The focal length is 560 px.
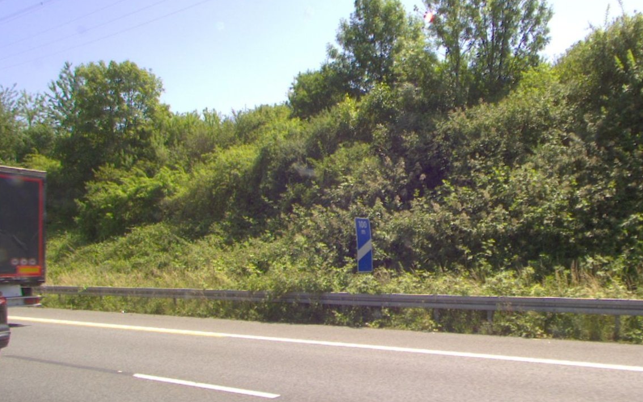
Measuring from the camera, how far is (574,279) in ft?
38.9

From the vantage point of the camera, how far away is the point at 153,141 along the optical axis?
1374 inches

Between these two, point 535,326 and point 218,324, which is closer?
point 535,326

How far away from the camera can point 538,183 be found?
15943 mm

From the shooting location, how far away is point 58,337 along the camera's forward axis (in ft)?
39.2

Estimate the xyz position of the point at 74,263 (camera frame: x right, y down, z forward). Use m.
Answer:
(-10.72, 2.68, 24.92)

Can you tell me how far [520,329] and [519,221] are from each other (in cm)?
447

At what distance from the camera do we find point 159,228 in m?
26.5

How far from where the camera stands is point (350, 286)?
15.0 metres

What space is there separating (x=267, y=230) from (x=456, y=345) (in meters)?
13.5

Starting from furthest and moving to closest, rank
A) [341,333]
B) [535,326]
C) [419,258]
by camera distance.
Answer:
[419,258]
[341,333]
[535,326]

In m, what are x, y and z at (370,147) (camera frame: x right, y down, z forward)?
(1.94, -1.99, 21.98)

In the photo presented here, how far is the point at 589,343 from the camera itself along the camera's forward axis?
1023 cm

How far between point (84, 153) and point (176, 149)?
528 cm

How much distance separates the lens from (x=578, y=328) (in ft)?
35.9

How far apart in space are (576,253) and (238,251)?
12200mm

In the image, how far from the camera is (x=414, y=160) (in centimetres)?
2019

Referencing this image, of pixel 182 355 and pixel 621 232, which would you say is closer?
pixel 182 355

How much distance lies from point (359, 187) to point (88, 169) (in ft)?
70.8

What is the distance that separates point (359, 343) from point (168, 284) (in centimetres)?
1071

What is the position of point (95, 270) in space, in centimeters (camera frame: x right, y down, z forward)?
(-1014, 303, 2567)

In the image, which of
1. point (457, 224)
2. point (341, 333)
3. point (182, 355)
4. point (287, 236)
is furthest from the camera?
point (287, 236)

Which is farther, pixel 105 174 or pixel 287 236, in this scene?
pixel 105 174
